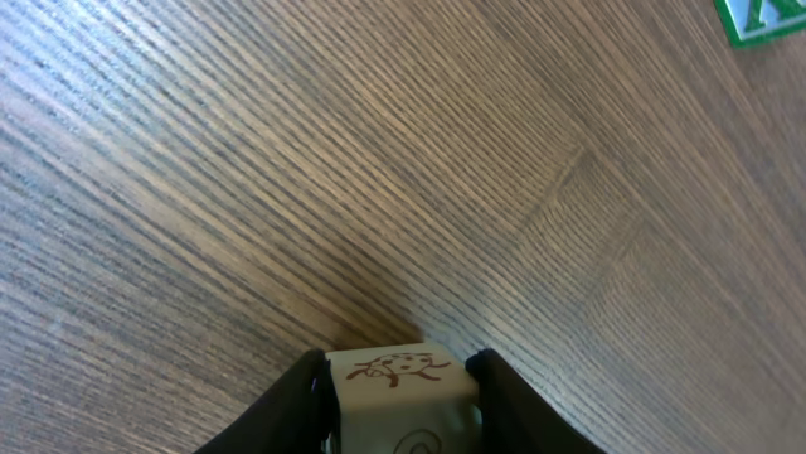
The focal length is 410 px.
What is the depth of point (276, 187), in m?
0.099
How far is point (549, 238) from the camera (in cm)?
12.9
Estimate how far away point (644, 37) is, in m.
0.138
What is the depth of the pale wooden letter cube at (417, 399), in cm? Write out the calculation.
True size ≈ 2.8 cm
Edges: (338, 403), (477, 397)
Size in the image = √((477 - 338)² + (403 - 397)²) = 139 px
Distance from the camera = focal length · true size / size in the image = 410 · 2.8 / 139 = 8.3 cm
